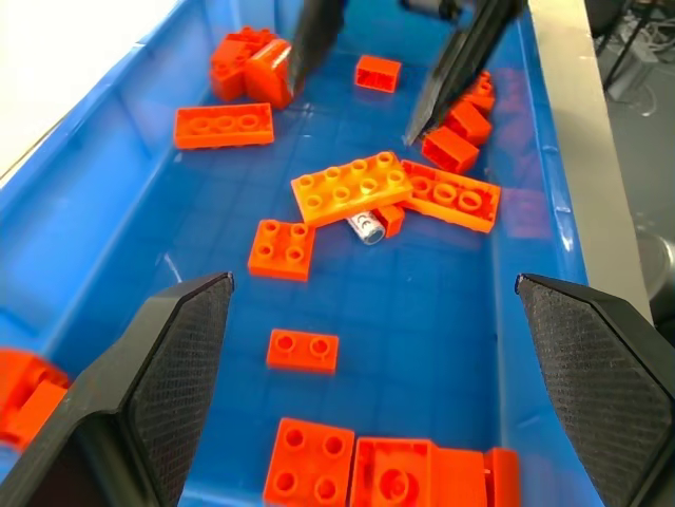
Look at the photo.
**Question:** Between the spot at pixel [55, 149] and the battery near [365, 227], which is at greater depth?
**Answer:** That's the battery near [365, 227].

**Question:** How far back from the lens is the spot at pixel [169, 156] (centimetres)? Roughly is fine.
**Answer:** 26 centimetres or so.

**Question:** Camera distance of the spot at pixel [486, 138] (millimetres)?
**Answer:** It's roughly 263 millimetres from the lens.

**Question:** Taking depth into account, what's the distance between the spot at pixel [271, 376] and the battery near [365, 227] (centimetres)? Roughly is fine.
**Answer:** ~9 centimetres

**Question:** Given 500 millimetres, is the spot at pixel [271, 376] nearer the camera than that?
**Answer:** Yes.

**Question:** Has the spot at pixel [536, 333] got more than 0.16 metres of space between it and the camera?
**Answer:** No.

